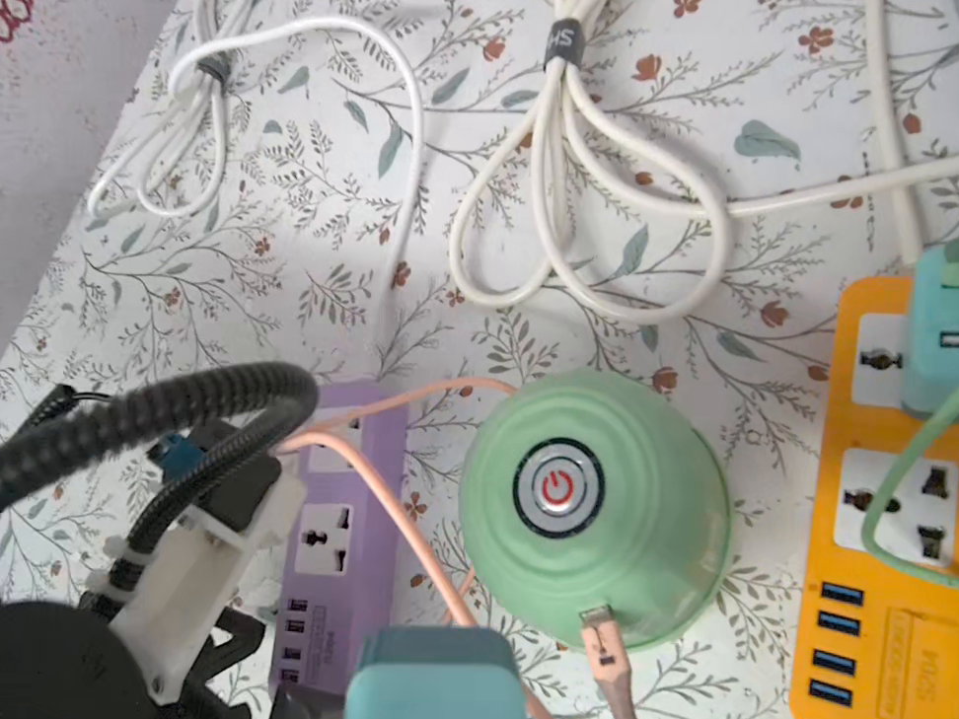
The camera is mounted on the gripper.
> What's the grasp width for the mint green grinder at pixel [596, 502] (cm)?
8.5 centimeters
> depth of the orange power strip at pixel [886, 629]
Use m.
0.223 meters
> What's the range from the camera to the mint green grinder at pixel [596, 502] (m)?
0.198 meters
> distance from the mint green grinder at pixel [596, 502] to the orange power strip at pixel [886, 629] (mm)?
115 millimeters
